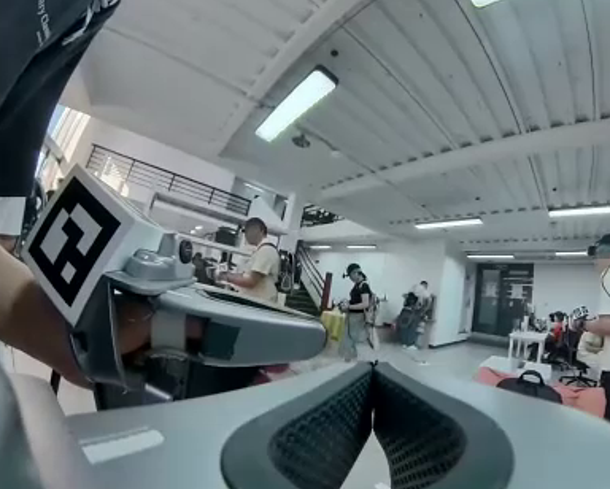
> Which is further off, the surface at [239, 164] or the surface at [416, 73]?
The surface at [239, 164].
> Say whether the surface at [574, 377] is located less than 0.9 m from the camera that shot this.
No.
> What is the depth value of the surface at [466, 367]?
3.47 m.
